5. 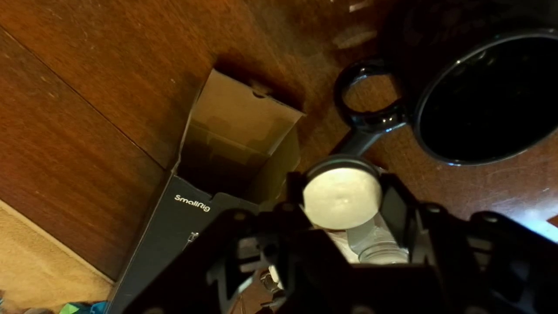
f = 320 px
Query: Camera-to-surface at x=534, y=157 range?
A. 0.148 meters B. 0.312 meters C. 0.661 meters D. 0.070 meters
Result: B
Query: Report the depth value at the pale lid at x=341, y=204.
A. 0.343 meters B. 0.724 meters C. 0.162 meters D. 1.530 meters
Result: C
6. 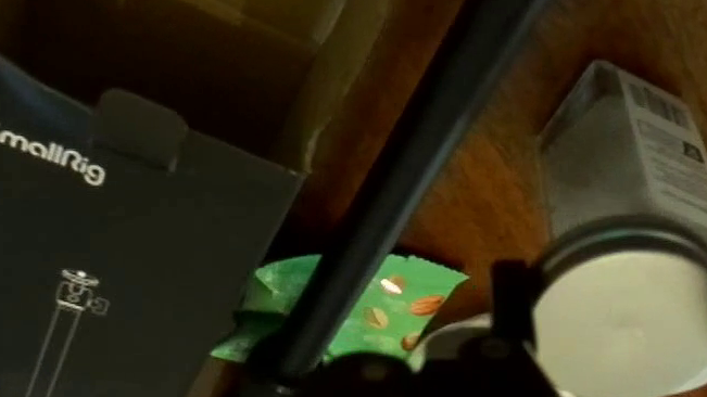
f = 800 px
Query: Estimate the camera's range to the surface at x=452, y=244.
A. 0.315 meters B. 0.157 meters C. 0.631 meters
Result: A
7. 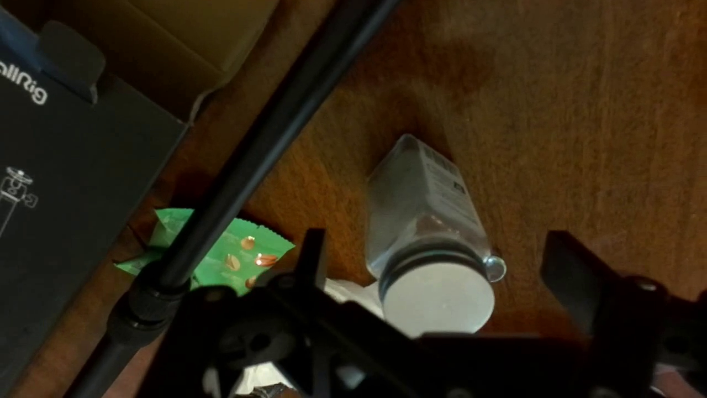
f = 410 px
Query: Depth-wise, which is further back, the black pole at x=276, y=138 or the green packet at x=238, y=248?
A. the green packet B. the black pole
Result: A
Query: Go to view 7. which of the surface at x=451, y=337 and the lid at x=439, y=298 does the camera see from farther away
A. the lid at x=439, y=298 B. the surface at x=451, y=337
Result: A
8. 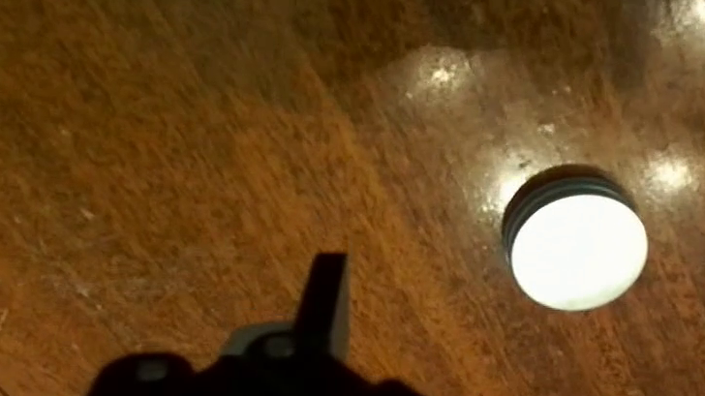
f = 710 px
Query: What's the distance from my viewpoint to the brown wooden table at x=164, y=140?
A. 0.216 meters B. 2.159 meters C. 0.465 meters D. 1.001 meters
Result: A
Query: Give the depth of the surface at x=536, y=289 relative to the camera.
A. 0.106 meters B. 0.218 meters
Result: B
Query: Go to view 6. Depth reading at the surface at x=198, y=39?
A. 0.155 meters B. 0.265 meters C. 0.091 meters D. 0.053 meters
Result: B
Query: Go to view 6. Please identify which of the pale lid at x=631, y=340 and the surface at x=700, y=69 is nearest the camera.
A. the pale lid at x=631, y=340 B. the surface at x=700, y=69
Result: A
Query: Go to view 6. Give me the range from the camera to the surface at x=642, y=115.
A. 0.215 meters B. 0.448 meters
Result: A
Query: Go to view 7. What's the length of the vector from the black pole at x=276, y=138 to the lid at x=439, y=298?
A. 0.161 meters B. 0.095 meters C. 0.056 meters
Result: B
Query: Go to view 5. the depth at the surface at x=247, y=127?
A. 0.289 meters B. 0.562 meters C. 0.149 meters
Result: A
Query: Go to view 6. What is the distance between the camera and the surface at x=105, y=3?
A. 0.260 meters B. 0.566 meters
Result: A
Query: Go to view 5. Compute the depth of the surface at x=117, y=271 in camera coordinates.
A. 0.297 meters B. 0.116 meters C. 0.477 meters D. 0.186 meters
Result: C
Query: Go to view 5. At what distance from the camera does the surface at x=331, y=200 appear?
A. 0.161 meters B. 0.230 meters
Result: A
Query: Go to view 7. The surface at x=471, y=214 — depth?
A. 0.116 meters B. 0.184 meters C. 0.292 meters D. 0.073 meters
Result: B
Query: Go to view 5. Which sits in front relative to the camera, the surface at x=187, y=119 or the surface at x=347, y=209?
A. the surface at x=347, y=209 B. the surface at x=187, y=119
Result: A
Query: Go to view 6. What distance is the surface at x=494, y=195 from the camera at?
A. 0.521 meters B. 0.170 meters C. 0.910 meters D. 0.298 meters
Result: D
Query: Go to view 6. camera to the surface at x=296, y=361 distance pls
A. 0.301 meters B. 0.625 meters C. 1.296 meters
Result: A
